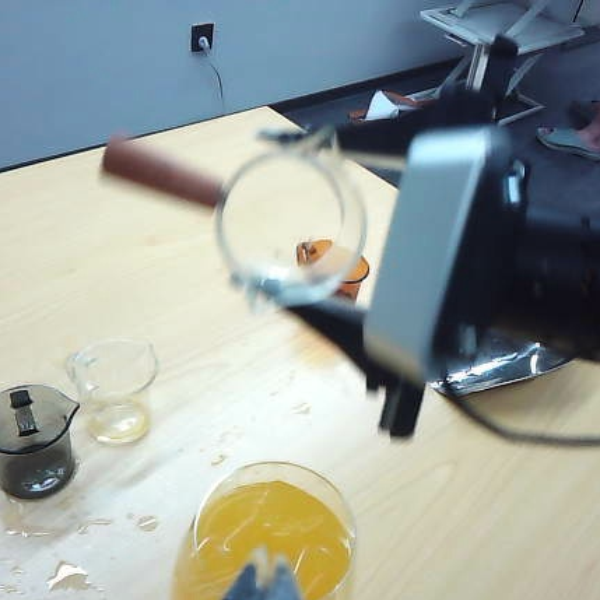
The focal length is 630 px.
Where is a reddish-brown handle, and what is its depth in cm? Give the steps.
Location: (130, 161)
Endpoints: (105, 152), (222, 192)
Size in pixels = sqrt((222 - 105)^2 + (192 - 152)^2) = 124 px
Real size: about 4.5 cm
Distance = focal length * real size / size in pixels = 630 * 4.5 / 124 = 22.9 cm
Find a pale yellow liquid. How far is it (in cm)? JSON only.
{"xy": [273, 516], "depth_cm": 27.5}
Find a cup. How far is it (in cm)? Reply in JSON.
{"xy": [111, 374], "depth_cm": 54.8}
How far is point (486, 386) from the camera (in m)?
0.59
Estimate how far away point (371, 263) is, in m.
0.73
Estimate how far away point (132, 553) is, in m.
0.44
